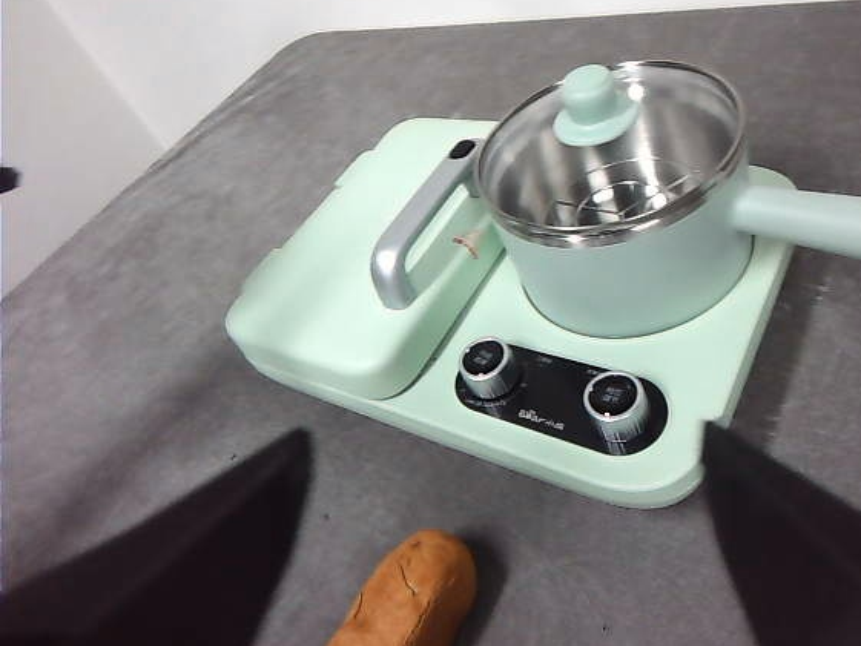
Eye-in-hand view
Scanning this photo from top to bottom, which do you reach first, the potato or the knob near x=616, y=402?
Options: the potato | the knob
the knob
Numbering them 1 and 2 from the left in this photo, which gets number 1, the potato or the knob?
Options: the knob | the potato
the potato
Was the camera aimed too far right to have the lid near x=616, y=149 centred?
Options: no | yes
no
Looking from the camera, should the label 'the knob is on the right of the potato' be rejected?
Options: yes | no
no
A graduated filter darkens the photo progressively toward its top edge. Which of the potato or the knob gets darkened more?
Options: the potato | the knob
the knob
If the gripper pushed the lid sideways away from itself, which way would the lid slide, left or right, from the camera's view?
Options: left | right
right
